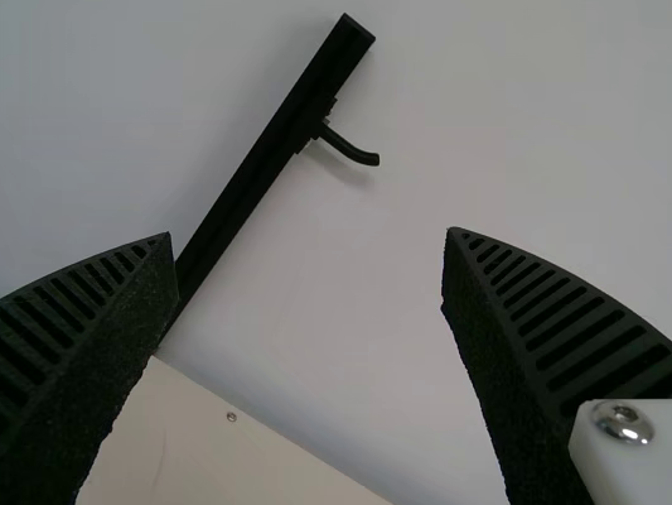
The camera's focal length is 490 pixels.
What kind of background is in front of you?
A plain, pale surface, probably a wall
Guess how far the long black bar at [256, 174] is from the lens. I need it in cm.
53.4 cm
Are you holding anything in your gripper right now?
No, my gripper is open and there is nothing between its fingers.
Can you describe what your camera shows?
I see my two black, ribbed gripper fingers open in front of a pale surface, with a long black bar that has a short curved piece sticking out of it, and a cream-coloured panel at the bottom.
